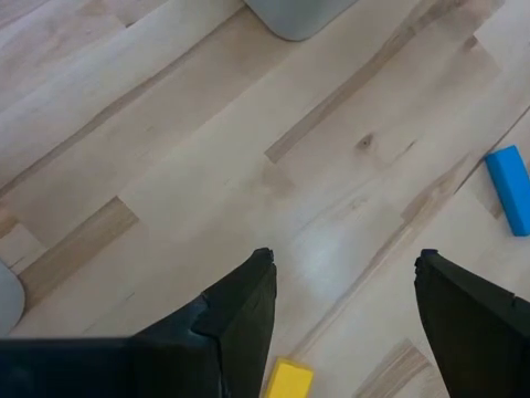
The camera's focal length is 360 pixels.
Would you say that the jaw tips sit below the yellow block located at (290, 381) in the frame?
No.
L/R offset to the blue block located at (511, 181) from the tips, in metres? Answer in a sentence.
Laterally, the blue block located at (511, 181) lies away from the gripper tips by 0.155m right.
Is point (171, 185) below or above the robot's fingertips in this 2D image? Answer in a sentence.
Point (171, 185) appears above the robot's fingertips in the 2D image.
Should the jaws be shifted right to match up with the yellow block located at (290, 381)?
No
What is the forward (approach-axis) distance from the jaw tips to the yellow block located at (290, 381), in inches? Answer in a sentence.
The yellow block located at (290, 381) lies ahead of the gripper tips, along the gripper axis, by 3.4in.
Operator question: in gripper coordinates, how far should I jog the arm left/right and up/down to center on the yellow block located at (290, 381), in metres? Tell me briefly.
The gripper should go 0.026m left and 0.139m down.
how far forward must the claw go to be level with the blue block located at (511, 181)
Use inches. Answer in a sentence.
The axial distance from the jaws to the blue block located at (511, 181) is 7.5in.
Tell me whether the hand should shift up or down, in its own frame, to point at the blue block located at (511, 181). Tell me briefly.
Move down.
